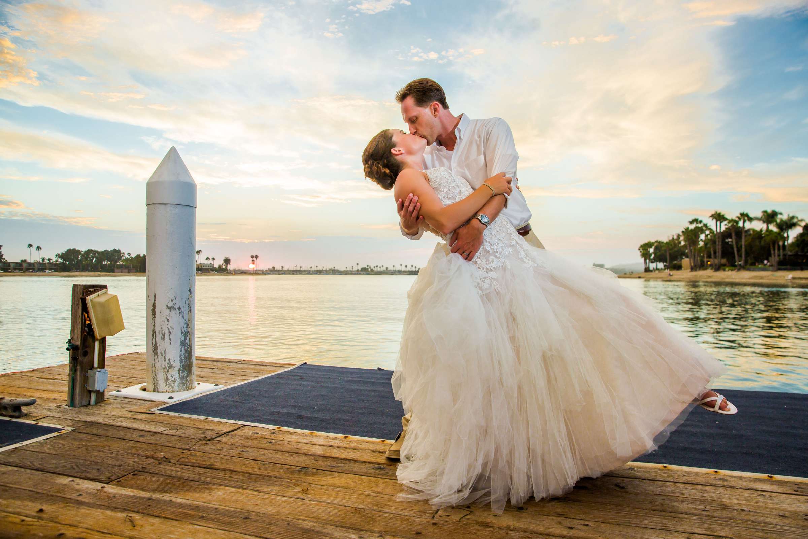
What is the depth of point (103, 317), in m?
3.225
